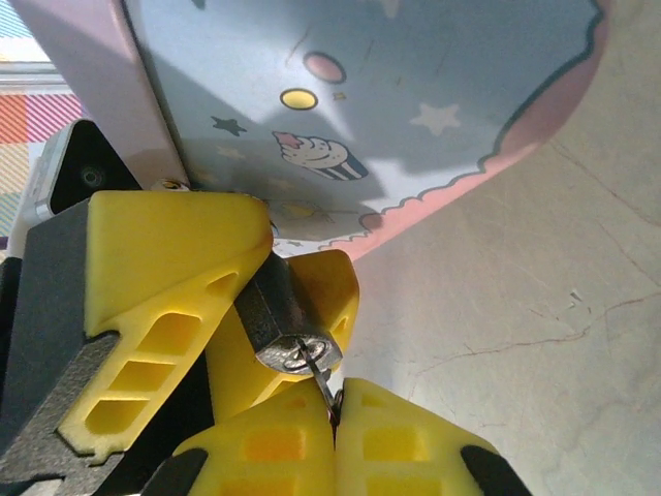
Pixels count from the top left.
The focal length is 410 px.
Work out how far pixel column 22, row 358 is from the camera's viewpoint. (Unit: cm) Number only. -> 8.2
From this vantage point, how far off is pixel column 274, row 326? (Unit: cm) Number only. -> 8.3
In three-dimensional space, how far apart are pixel column 250, row 379 and pixel column 274, row 326? (Unit: cm) Number only. -> 4.1
What depth does the camera see pixel column 560, row 161 at? (Unit: cm) Number only. -> 11.3
Range to pixel column 57, row 258? (Unit: cm) Number only. -> 8.9
Could you work out the distance between pixel column 57, row 258 and pixel column 22, row 358? (Unit: cm) Number only. -> 2.1
